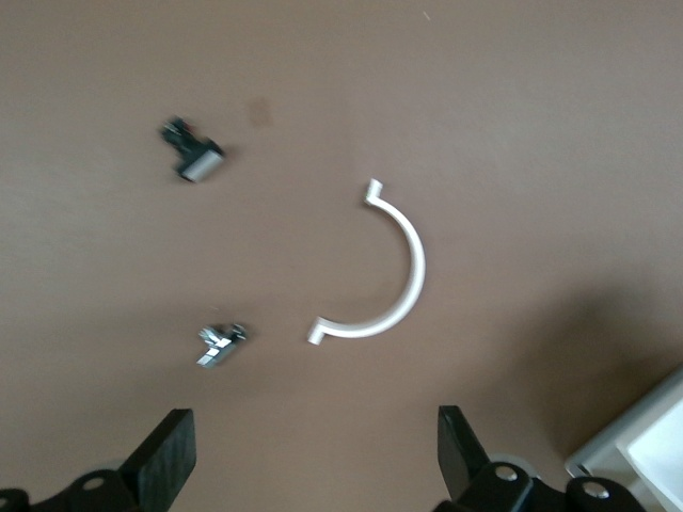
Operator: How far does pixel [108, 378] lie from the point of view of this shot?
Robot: 18.4 in
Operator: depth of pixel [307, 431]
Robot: 19.4 in
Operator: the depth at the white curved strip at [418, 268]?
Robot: 18.5 in
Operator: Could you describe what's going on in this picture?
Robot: A white curved piece, a small black part with a pale end and a small shiny silver part lie spread out on a brownish surface. Two black gripper fingers reach in from the bottom edge, and part of a pale grey and white container shows in the lower right corner.
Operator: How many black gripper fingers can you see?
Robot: Two
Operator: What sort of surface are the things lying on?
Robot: They are lying on a plain, flat brownish-tan surface.
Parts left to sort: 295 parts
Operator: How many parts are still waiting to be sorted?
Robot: There are 295 parts left to sort.
